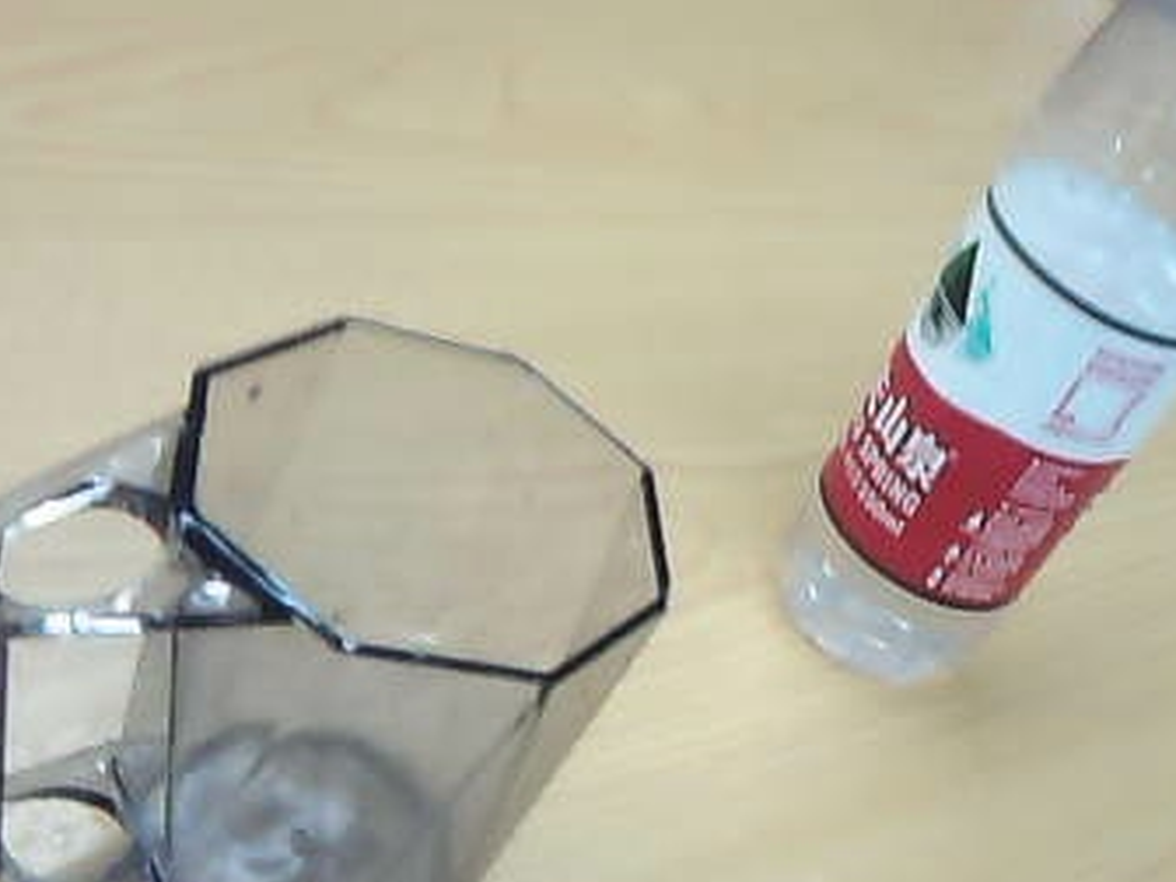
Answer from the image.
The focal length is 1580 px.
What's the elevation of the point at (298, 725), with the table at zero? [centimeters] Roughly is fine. 8 cm
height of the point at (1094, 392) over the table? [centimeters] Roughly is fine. 11 cm
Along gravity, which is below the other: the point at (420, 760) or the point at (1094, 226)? the point at (420, 760)
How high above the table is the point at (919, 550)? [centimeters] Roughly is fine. 4 cm
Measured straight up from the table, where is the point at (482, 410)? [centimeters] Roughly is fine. 10 cm
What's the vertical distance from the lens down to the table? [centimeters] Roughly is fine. 28 cm
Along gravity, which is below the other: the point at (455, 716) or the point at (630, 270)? the point at (630, 270)
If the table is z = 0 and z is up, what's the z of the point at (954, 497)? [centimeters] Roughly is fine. 6 cm
